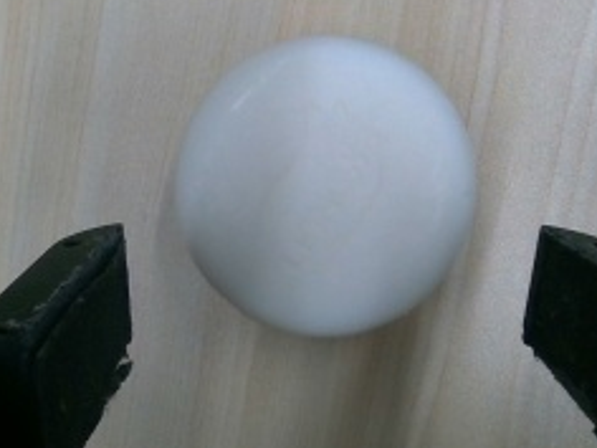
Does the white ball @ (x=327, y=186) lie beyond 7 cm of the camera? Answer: Yes.
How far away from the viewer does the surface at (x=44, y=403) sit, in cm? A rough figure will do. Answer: 7
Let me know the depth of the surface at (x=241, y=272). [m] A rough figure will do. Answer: 0.12
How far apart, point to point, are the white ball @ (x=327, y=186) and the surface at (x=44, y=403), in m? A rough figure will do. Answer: 0.07
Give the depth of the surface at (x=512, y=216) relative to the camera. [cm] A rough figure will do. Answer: 15
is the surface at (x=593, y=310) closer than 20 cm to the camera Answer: Yes.
